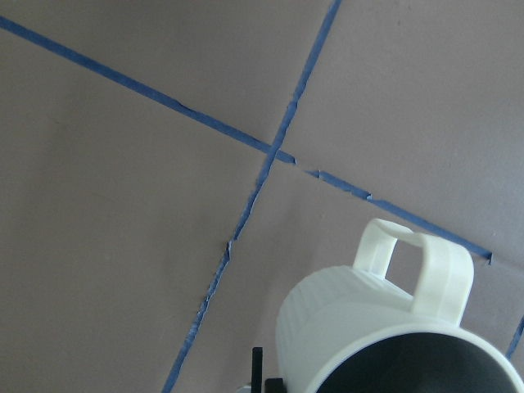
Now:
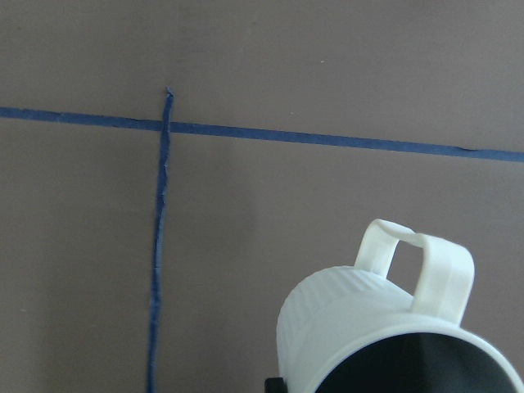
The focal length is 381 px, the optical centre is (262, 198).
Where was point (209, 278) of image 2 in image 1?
out of view
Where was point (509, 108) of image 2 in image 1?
[245, 86]
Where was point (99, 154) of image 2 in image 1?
out of view
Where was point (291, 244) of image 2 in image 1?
out of view
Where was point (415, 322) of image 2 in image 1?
moved
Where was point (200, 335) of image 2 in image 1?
out of view
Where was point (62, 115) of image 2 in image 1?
out of view
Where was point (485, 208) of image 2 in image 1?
[182, 168]
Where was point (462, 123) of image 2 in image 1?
[192, 81]
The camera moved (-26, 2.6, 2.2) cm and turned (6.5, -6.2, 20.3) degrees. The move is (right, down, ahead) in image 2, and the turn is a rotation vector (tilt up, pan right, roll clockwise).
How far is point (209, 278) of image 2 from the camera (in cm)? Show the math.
Same point in image 1: out of view, so can't triangulate
Estimated depth: about 35.4 cm
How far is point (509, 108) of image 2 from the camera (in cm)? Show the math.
Same point in image 1: (245, 86)
Lens distortion: small
With the camera's turn undone = (245, 86) rotated by (-6.5, 6.2, -20.3) degrees = (256, 136)
Parallax in x = 256 - 509 = -253 px
Pixels from centre = 256 - 262 = -6 px
Depth = (focal length * move right - pixels from centre * move ahead) / parallax = (381 * (-26) - (-6) * 2.2) / (-253) = (-9906 - (-13.2)) / (-253) = -9892.8 / (-253) = 39.1 cm
